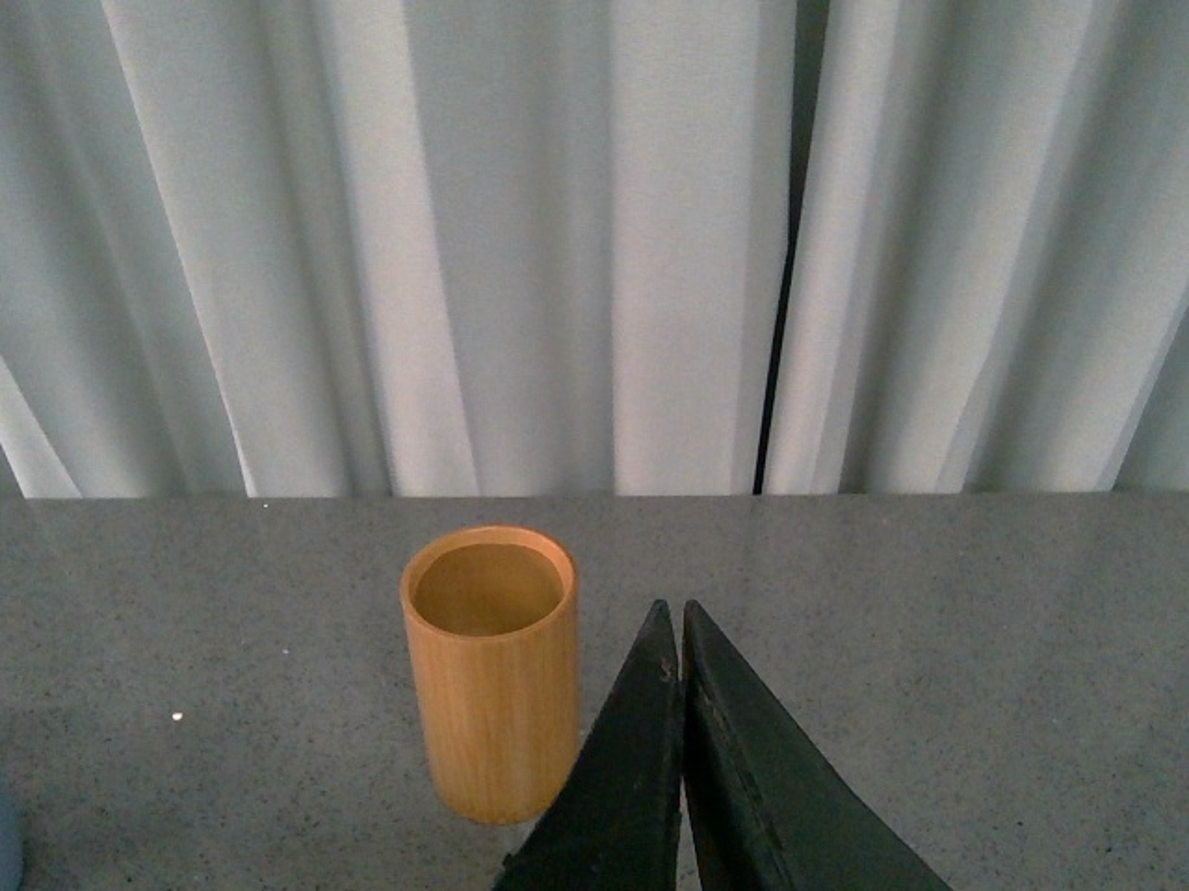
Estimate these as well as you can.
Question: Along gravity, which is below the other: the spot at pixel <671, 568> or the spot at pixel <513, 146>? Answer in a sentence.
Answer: It's the spot at pixel <671, 568>.

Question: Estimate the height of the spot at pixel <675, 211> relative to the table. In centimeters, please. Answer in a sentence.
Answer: Its height is 24.4cm.

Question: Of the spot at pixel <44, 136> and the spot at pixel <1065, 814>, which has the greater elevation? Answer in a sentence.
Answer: It's the spot at pixel <44, 136>.

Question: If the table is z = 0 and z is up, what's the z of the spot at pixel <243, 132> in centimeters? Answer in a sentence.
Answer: It's 29.5cm up.

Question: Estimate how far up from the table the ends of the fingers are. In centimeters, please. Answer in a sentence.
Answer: I'd estimate 28.4cm.

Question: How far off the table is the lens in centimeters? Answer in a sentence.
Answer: It's 35.3cm up.

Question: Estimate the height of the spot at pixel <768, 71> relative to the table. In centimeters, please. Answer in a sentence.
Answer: It's 33.1cm up.

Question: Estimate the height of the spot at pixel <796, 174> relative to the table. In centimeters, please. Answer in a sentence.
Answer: Its height is 26.1cm.

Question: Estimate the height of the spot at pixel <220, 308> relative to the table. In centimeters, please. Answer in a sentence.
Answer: Its height is 17.6cm.

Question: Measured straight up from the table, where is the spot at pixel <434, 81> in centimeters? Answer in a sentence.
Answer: It's 32.6cm up.

